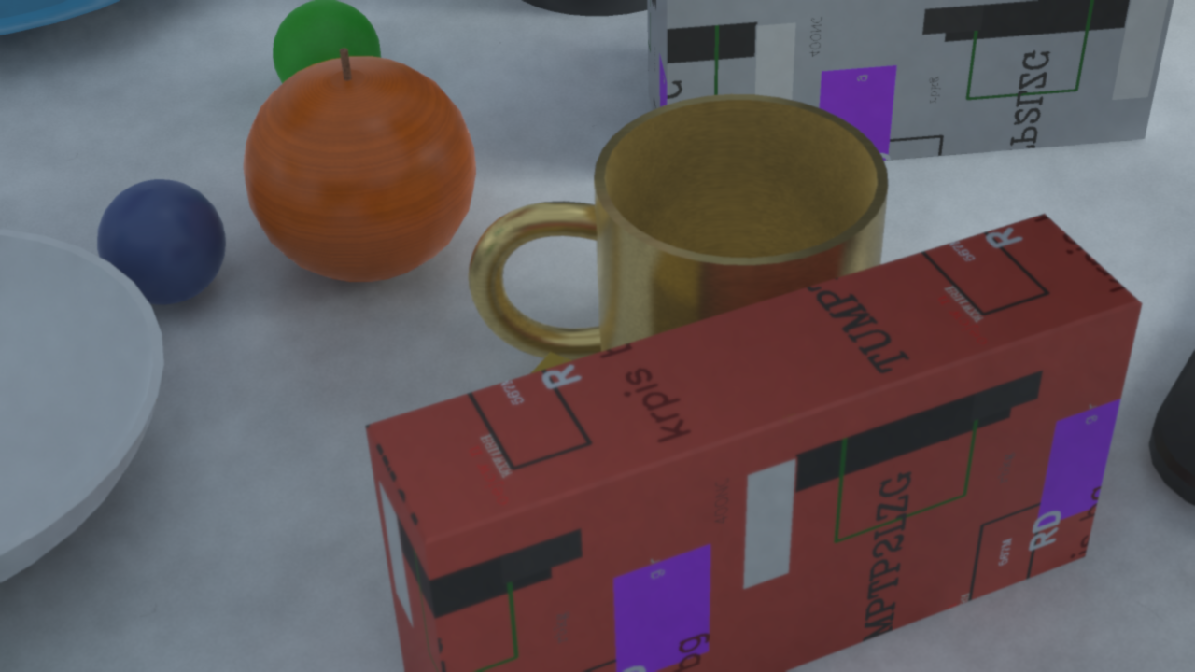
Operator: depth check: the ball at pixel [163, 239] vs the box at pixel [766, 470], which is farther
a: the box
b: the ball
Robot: b: the ball
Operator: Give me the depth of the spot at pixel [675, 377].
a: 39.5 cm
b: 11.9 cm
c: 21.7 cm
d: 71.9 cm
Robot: a: 39.5 cm
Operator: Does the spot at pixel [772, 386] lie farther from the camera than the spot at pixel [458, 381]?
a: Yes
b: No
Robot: b: No
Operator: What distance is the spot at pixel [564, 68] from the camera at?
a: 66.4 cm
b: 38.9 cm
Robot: a: 66.4 cm
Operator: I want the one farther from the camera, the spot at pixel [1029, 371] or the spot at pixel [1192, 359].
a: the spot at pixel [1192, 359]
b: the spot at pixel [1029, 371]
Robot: a: the spot at pixel [1192, 359]
